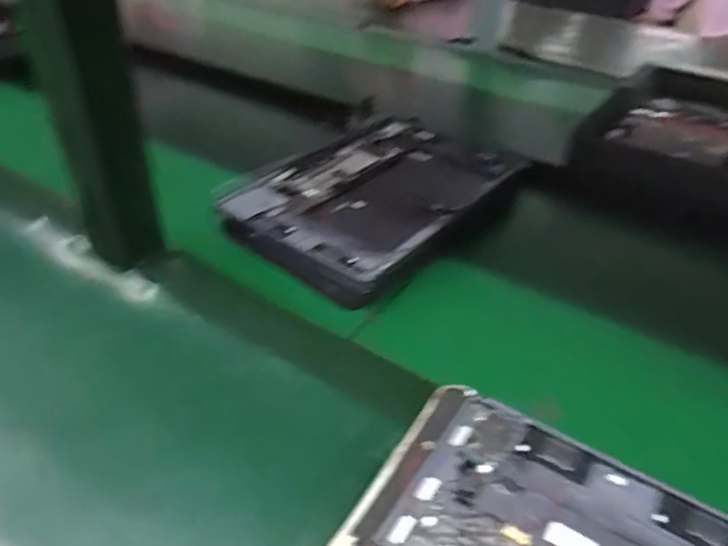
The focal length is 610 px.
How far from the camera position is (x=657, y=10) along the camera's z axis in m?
2.291

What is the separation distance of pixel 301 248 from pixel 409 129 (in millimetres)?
250

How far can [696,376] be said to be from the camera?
1.361ft

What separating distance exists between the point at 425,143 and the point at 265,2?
2.440ft

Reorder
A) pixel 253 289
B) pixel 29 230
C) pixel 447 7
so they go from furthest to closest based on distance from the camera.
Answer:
pixel 447 7, pixel 29 230, pixel 253 289

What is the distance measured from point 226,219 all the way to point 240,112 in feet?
1.090

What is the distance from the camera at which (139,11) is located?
45.01 inches

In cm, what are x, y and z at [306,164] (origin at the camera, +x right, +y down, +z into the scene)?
(-5.5, -10.3, 57.6)

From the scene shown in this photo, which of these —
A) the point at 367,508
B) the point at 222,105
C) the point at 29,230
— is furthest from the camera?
the point at 222,105

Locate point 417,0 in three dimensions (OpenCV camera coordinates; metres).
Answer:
(0.104, -0.528, 1.176)

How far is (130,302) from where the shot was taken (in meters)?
0.432

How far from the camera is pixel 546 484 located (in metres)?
0.302

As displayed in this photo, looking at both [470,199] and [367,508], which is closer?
[367,508]

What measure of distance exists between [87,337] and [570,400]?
1.094ft

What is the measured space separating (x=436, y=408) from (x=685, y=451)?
18.8cm

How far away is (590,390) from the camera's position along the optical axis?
0.428 metres

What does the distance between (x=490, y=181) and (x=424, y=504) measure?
1.152ft

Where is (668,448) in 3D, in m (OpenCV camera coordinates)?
(0.204, 0.118, 0.406)

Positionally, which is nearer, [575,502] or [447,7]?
[575,502]

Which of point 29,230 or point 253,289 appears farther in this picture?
point 29,230

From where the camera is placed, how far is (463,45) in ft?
3.130

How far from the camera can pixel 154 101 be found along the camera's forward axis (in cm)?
80.4

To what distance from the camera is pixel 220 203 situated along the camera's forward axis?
0.508 m
